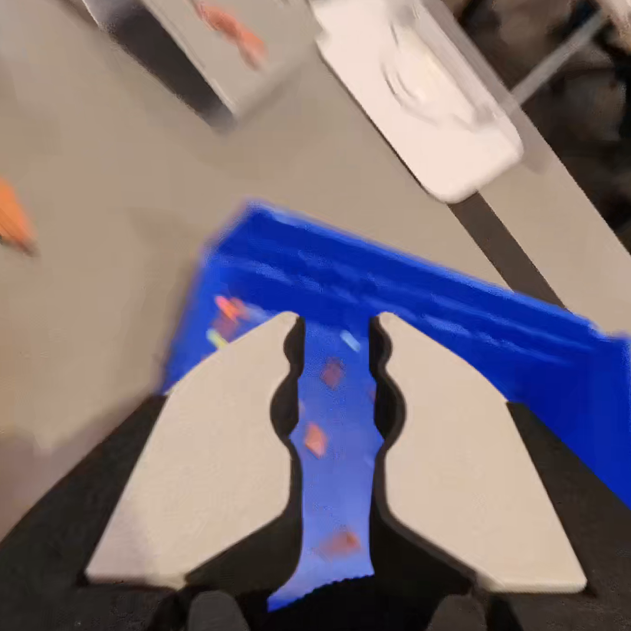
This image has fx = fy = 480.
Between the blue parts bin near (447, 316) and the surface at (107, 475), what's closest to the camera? The surface at (107, 475) is nearer the lens.
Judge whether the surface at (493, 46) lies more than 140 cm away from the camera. yep
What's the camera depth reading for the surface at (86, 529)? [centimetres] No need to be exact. Roughly 7 cm.
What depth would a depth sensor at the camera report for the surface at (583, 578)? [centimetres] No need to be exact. Approximately 6 cm.
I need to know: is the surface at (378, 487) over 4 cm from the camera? yep
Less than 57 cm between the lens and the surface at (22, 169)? yep
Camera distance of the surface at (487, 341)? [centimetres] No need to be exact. Somewhere near 35 cm.
